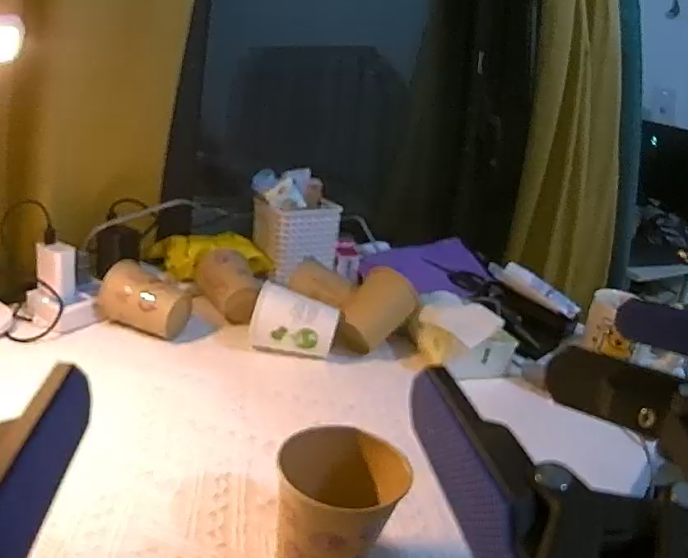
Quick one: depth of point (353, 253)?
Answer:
approx. 72.8 centimetres
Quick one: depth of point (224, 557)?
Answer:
approx. 26.5 centimetres
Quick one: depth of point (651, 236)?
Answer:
approx. 148.0 centimetres
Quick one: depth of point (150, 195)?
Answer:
approx. 59.9 centimetres
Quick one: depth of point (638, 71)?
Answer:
approx. 105.6 centimetres
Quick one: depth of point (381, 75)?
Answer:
approx. 102.7 centimetres
